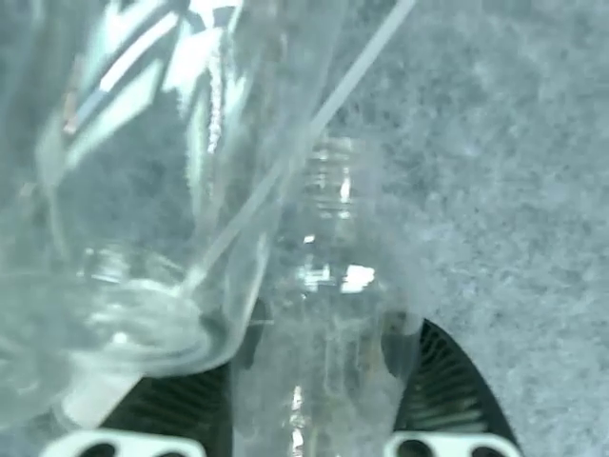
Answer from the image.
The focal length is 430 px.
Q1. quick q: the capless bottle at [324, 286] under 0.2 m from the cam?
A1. Yep

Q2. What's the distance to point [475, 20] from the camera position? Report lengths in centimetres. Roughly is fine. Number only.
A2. 10

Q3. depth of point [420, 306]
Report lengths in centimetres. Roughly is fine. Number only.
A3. 12

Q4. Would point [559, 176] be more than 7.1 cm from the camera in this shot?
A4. Yep

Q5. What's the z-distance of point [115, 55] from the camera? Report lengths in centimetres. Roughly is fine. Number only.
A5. 10

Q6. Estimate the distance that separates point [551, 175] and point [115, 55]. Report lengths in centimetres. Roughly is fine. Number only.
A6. 11

